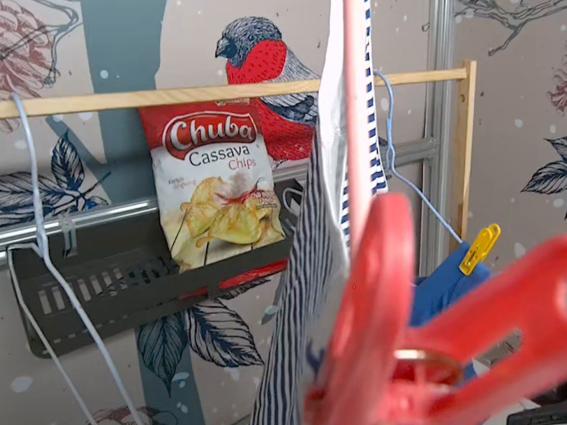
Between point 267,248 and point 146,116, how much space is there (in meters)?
0.24

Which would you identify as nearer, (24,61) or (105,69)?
(24,61)

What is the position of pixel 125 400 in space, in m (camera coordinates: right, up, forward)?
(-0.241, -0.276, 0.822)

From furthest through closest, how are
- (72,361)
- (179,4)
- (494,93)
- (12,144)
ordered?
(494,93)
(72,361)
(179,4)
(12,144)

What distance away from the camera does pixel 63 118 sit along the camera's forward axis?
66.6cm

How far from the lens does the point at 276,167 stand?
863mm

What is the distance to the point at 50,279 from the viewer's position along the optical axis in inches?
25.50

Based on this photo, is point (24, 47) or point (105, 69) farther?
point (105, 69)

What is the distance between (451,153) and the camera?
1.01 meters

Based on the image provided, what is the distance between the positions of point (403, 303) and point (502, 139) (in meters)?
0.94

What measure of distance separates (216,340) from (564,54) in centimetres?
78.5

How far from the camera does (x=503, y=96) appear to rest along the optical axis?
0.86 meters

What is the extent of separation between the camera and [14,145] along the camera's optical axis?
0.65 m

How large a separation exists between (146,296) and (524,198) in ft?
2.32

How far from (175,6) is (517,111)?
0.63 metres

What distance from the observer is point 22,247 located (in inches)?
24.16

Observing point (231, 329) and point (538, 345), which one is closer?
point (538, 345)

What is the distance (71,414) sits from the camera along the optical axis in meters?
0.78

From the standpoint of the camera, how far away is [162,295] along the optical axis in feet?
1.99

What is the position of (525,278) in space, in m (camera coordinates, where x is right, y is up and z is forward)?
(0.040, -0.010, 0.073)

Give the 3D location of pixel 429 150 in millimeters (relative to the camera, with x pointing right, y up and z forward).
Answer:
(326, 131, 1001)

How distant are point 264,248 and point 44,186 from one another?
0.30 metres

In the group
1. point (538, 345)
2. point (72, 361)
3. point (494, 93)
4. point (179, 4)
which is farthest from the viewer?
point (494, 93)
